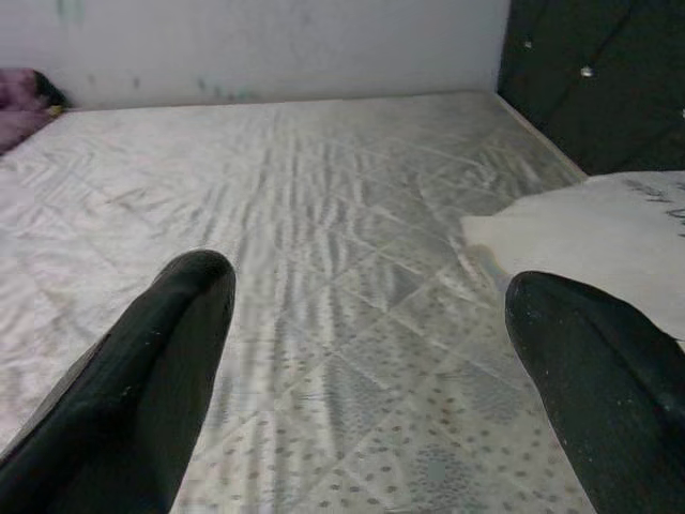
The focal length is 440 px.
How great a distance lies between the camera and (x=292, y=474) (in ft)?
1.300

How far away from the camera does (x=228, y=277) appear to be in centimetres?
9.9

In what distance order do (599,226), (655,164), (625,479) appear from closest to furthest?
(625,479) < (599,226) < (655,164)

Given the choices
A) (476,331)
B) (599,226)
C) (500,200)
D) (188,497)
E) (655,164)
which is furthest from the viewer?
(500,200)

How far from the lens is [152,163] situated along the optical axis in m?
0.931

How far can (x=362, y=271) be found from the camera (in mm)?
625

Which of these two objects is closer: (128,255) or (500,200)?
(128,255)

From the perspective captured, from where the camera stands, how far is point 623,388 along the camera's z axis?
0.218 ft

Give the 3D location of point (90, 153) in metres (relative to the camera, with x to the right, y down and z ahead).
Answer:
(-0.575, -0.235, 0.984)

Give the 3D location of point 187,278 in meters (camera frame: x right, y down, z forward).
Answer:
(-0.029, 0.004, 0.082)

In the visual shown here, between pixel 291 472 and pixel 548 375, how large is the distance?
0.366 meters

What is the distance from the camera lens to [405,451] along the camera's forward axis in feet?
1.354

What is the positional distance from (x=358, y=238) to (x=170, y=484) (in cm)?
62.4

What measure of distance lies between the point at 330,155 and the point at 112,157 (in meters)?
0.480

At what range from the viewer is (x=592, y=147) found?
2.623ft

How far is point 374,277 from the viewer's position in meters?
0.614

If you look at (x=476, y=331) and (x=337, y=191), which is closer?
(x=476, y=331)

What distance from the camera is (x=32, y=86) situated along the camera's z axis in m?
1.111

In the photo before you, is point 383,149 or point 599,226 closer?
point 599,226

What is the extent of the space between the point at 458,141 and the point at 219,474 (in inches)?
31.98

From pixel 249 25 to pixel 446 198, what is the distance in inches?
29.07

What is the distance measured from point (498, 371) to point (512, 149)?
23.34 inches

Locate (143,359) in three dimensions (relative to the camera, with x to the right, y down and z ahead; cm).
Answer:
(-2.9, 1.5, 6.3)
